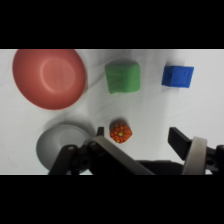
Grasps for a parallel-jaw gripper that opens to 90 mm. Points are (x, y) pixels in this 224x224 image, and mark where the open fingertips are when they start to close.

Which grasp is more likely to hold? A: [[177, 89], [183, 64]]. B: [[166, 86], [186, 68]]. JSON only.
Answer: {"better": "A", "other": "finger_hits_object"}

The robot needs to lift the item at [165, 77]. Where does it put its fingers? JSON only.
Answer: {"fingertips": [[174, 89], [178, 64]]}

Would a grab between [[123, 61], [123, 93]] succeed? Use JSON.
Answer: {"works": true}

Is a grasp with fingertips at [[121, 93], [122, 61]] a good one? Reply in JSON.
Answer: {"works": true}

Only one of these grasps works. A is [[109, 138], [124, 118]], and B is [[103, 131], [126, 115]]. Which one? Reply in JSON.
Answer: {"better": "A", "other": "slips"}

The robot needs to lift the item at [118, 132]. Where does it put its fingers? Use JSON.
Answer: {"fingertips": [[109, 139], [132, 125]]}

